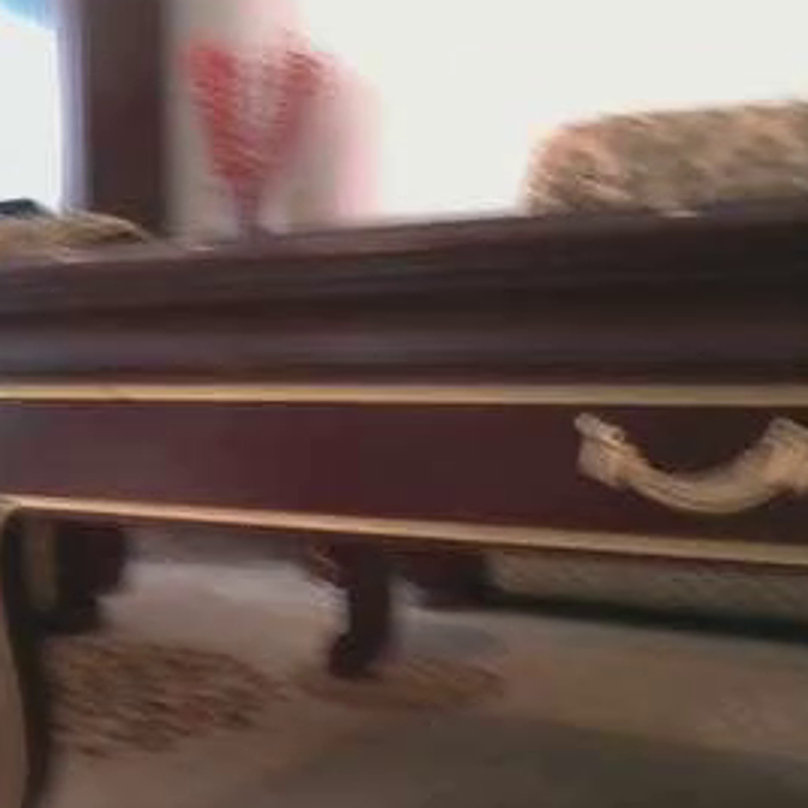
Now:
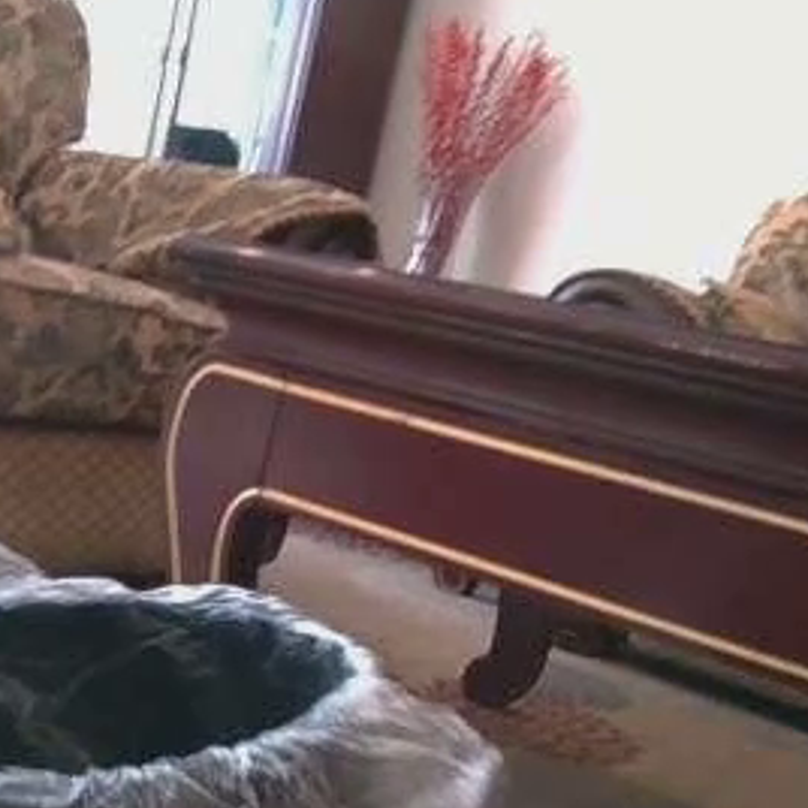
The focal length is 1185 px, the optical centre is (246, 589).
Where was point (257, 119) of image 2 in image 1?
[54, 180]
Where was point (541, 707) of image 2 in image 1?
[406, 666]
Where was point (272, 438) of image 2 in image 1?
[5, 447]
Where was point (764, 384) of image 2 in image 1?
[418, 267]
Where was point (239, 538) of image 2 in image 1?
[7, 555]
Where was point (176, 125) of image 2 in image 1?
out of view
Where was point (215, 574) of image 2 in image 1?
out of view
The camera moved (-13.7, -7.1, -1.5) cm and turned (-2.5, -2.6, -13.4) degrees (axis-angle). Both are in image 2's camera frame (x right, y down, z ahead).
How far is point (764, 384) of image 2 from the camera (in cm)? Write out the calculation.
Same point in image 1: (418, 267)
Lens distortion: small
Without the rotation = (418, 267) rotated by (2.5, 2.6, 13.4) degrees = (553, 264)
Shift in x = 553 - 764 = -211 px
Pixels from centre = 553 - 246 = 307 px
Depth = (focal length * move right - pixels from centre * move ahead) / shift = (1185 * (-13.7) - 307 * (-1.5)) / (-211) = (-16234.5 - (-460.5)) / (-211) = -15774 / (-211) = 74.8 cm
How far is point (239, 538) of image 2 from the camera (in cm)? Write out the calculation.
Same point in image 1: (7, 555)
Lens distortion: small
Without the rotation = (7, 555) rotated by (2.5, 2.6, 13.4) degrees = (82, 456)
Shift in x = 82 - 239 = -157 px
Pixels from centre = 82 - 246 = -164 px
Depth = (focal length * move right - pixels from centre * move ahead) / shift = (1185 * (-13.7) - (-164) * (-1.5)) / (-157) = (-16234.5 - 246) / (-157) = -16480.5 / (-157) = 105.0 cm
